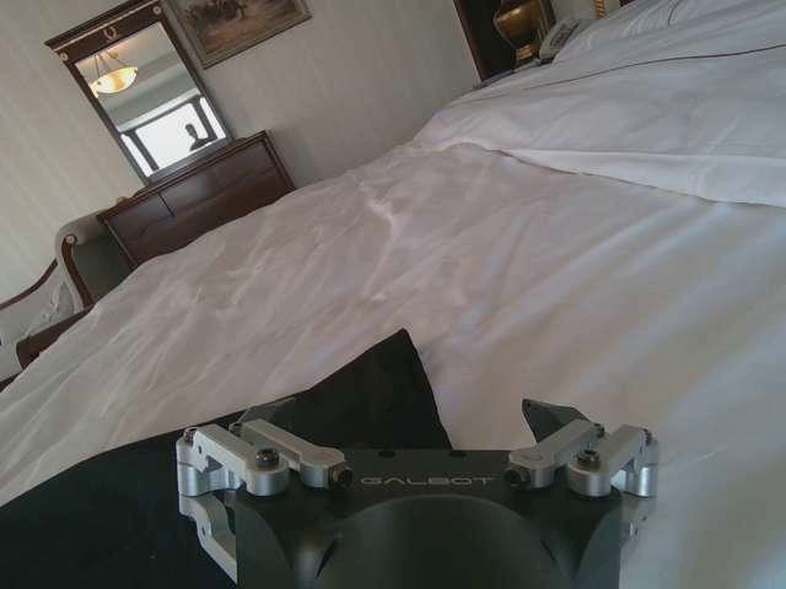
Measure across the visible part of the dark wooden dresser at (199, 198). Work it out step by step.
Physical span ≈ 113.6 cm
Edges: (117, 240), (279, 159)
Span in the image = √((279 - 117)² + (240 - 159)²) = 181 px
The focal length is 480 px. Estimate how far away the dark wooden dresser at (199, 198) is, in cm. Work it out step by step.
Depth = focal length × physical span / span in the image = 480 × 113.6 / 181 = 301.3 cm
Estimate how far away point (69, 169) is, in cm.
323.2
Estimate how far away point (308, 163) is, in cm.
352.0
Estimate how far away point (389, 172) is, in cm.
126.3
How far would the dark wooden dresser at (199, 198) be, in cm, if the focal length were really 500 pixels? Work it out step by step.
Depth = focal length × physical span / span in the image = 500 × 113.6 / 181 = 313.8 cm
